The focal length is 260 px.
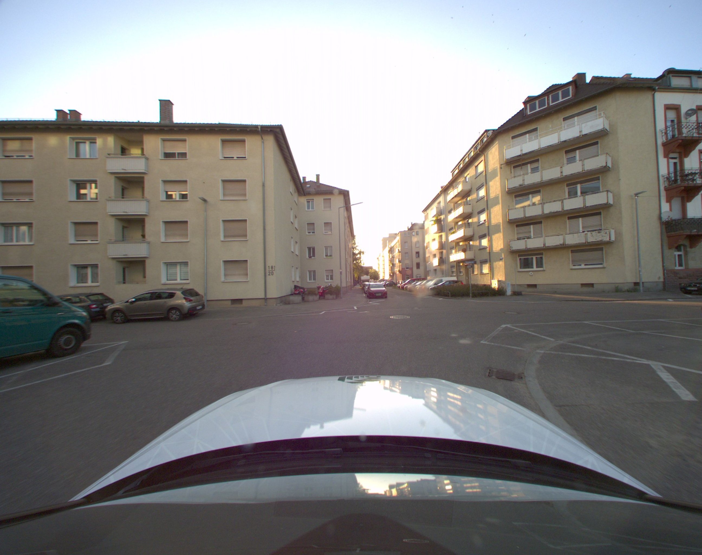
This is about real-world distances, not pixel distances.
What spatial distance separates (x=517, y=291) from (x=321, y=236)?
23.2 meters

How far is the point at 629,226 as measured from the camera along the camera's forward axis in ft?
65.6

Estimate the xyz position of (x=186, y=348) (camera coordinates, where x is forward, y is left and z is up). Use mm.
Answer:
(6363, 4107, -1743)

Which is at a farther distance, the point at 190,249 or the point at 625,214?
the point at 625,214

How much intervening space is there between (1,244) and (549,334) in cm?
3005

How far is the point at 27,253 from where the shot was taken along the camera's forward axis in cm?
1693

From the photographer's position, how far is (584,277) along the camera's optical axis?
21.5 m

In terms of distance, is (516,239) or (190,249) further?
(516,239)

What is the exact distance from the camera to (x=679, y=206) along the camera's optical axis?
67.3 ft

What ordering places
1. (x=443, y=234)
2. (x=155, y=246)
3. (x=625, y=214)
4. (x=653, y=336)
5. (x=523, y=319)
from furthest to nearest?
(x=443, y=234), (x=625, y=214), (x=155, y=246), (x=523, y=319), (x=653, y=336)

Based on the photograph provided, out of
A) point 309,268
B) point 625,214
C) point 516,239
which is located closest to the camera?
point 625,214

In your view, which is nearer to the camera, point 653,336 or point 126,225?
point 653,336

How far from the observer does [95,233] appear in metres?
17.5

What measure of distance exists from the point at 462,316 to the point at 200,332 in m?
9.82

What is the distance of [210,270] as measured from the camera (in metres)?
17.6

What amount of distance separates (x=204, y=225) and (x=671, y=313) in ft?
77.6

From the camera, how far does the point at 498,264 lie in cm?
2668

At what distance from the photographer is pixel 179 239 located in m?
17.8

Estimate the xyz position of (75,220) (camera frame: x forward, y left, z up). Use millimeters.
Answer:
(17177, 18338, 3552)

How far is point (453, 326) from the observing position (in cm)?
837

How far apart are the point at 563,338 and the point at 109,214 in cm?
2427

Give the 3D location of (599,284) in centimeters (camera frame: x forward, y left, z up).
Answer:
(2092, -1941, -69)

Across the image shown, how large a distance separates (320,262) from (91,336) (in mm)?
28052
